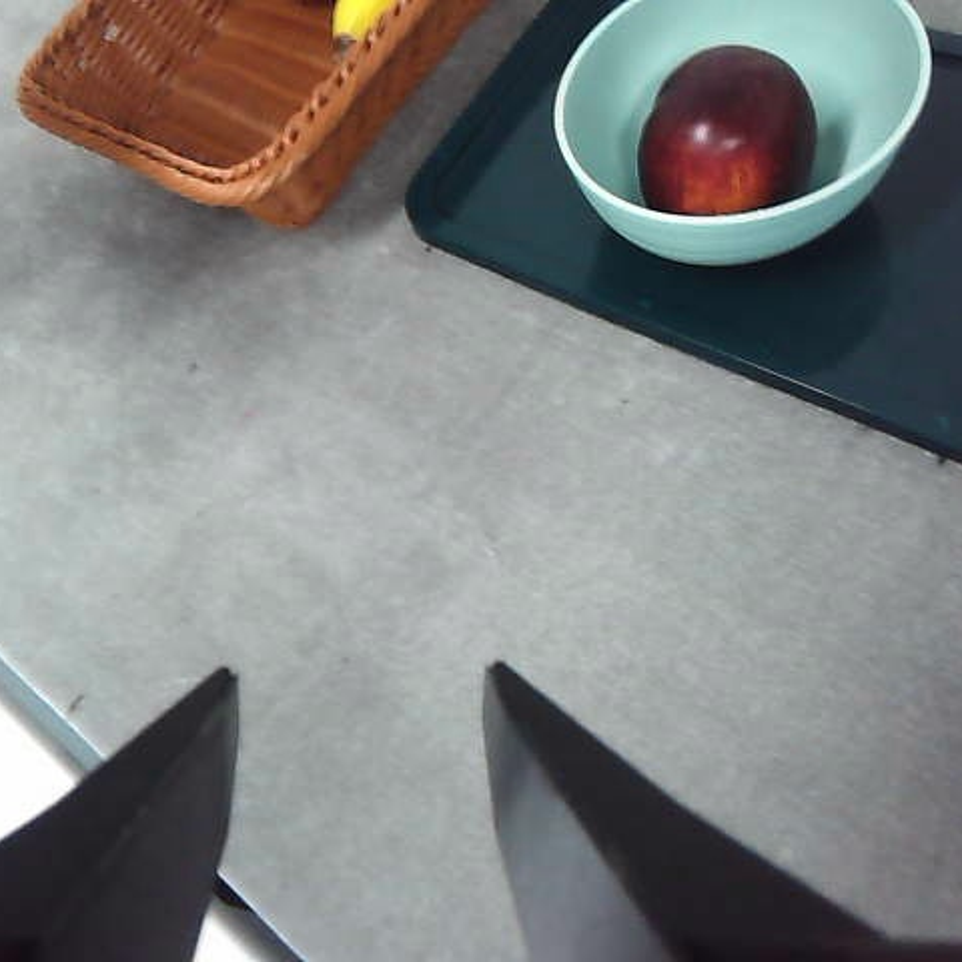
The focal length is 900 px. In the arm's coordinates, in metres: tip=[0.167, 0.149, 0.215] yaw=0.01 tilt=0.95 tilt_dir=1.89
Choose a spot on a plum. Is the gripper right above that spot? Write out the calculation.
Plum: pixel (726, 131)
Spot straight below the gripper: (594, 864)
Error right in the picture ≈ 0.080 m
Error up in the picture ≈ 0.216 m
Picture right, in the arm's axes = (cos(yaw), sin(yaw)) = (cos(0.01), sin(0.01)) = (1.000, 0.010)
Picture up, in the arm's axes = (-sin(yaw), cos(yaw)) = (-0.010, 1.000)
Move = error right × picture right + error up × picture up = 0.080 × (1.000, 0.010) + 0.216 × (-0.010, 1.000) = (0.078, 0.217) m
Goal = tip + move = (0.167, 0.149) + (0.078, 0.217) = (0.245, 0.366) m
Length of the move = √(0.078² + 0.217²) = 0.231 m
Lined up (within 0.02 m)? 0.231 ≥ 0.02, so no
